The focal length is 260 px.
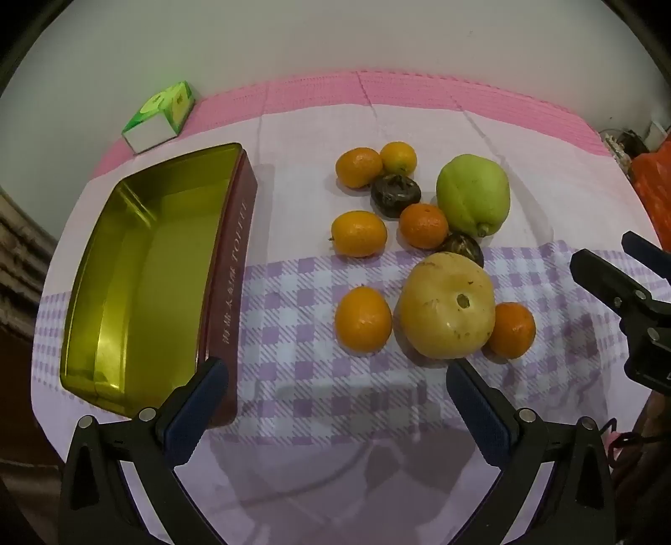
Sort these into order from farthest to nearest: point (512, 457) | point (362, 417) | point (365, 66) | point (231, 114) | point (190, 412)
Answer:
point (365, 66) → point (231, 114) → point (362, 417) → point (190, 412) → point (512, 457)

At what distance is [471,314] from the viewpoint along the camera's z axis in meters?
0.132

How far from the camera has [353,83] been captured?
0.329 meters

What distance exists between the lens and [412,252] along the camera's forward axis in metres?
0.198

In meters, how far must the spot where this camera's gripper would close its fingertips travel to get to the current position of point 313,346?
0.046

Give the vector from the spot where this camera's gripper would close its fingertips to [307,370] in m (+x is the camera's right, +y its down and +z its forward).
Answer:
(-0.019, 0.024, 0.036)

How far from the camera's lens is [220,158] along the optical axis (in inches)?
8.35

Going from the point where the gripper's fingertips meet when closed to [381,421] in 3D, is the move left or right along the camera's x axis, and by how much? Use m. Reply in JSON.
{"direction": "right", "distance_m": 0.030}

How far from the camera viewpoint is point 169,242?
0.217 m

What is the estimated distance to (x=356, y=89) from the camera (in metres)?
0.319

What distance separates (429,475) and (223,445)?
0.474ft

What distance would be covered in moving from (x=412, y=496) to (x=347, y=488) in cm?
4.5

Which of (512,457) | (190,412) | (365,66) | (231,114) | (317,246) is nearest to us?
(512,457)

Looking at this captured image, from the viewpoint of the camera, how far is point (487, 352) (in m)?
0.163

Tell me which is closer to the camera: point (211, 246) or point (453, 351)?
point (453, 351)

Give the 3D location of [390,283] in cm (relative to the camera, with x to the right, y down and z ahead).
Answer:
(4.0, 0.0, 18.8)

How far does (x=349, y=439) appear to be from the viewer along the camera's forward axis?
0.476 feet

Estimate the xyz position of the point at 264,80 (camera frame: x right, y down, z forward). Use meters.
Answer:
(-0.132, -0.375, 0.352)

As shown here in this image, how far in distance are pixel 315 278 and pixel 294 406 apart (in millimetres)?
93

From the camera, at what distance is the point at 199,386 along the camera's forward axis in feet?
0.251

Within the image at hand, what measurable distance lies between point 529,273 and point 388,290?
137 mm

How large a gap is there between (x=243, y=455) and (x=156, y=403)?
0.086 metres

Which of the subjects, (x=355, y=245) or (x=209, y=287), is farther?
(x=355, y=245)

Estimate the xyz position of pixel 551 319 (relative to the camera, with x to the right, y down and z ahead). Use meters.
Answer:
(0.190, 0.031, 0.167)

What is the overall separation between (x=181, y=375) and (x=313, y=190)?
19.8 cm

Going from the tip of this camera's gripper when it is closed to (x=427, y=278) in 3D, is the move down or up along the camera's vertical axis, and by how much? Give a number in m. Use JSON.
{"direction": "up", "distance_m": 0.038}

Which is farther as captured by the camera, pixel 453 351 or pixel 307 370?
pixel 307 370
